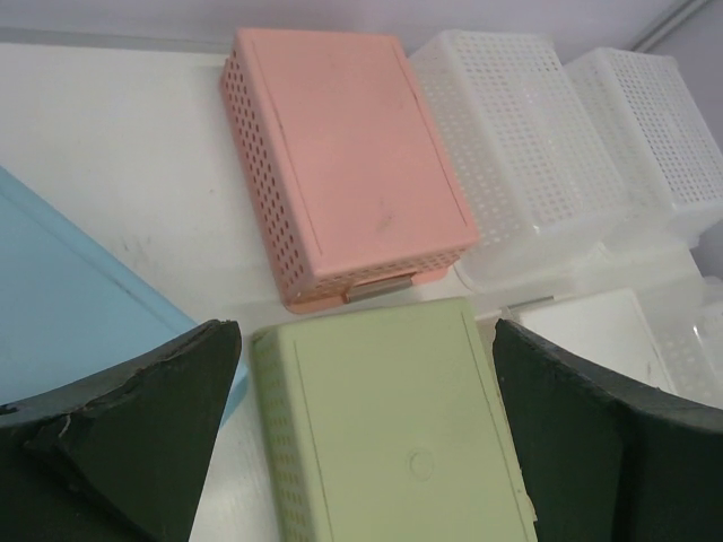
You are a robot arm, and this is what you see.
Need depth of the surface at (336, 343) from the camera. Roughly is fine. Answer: 37 centimetres
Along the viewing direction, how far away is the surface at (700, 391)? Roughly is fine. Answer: 52 centimetres
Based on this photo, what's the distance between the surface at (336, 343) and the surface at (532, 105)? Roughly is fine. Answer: 40 centimetres
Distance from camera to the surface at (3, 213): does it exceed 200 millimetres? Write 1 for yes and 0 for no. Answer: 1
